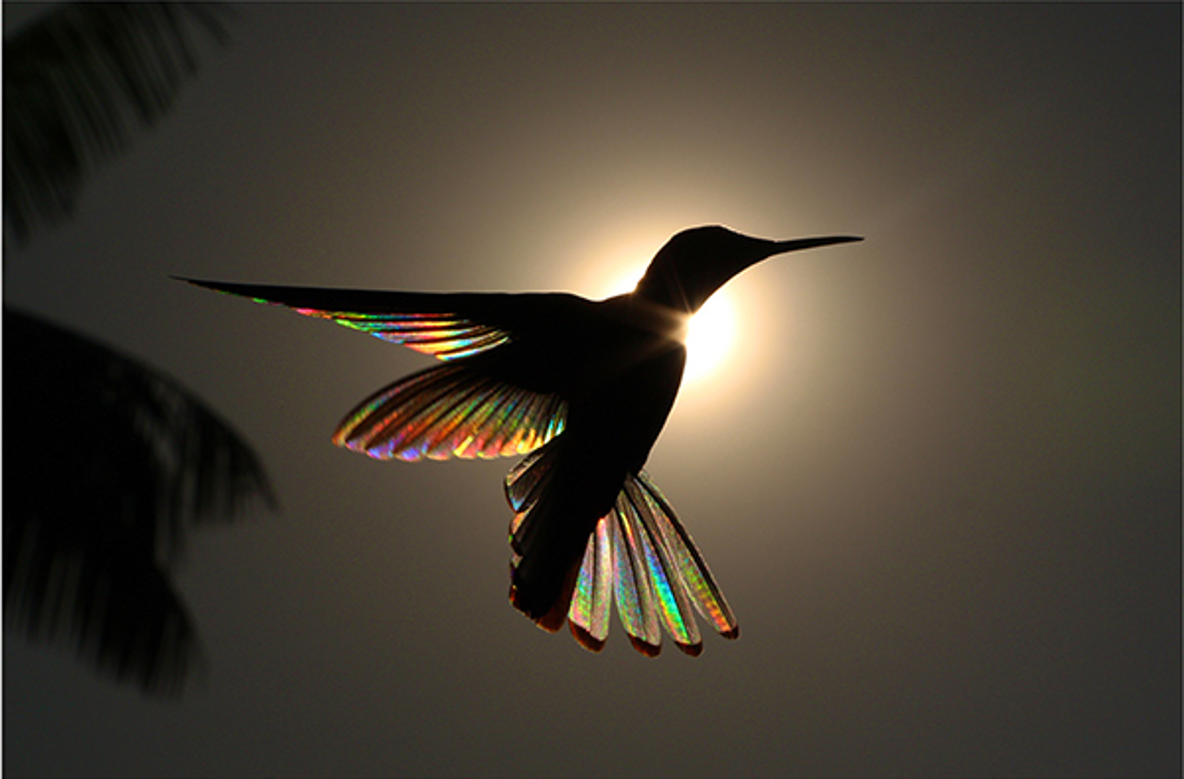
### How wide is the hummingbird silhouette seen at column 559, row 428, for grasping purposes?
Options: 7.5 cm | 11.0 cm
11.0 cm

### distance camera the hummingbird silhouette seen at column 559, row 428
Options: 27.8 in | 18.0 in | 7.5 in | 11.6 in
11.6 in

